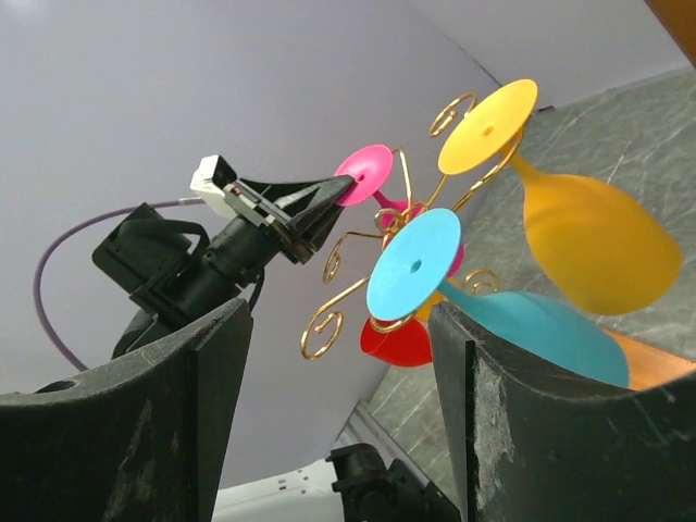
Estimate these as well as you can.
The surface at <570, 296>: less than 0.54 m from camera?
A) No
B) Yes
B)
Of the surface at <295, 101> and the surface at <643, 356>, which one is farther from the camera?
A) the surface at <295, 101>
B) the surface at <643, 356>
A)
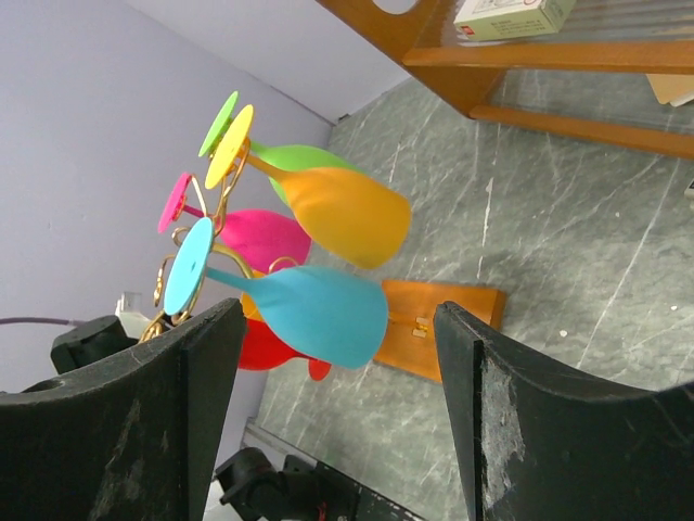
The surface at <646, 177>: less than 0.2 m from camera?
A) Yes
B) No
B)
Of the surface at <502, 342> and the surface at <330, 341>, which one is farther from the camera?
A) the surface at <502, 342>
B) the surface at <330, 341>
B)
